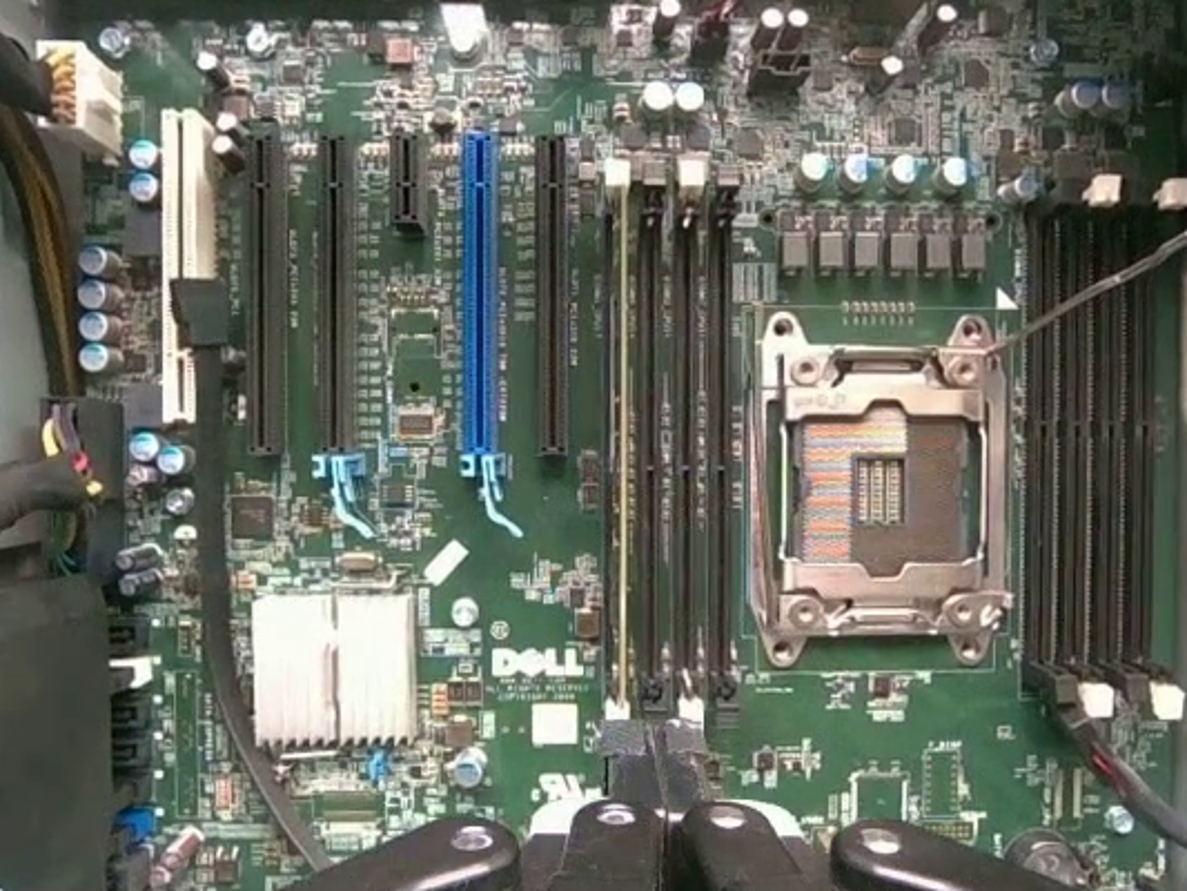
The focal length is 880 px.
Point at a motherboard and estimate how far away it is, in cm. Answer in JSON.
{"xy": [629, 417], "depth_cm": 25.3}
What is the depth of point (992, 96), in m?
0.257
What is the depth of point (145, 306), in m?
0.252
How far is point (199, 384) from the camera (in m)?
0.235
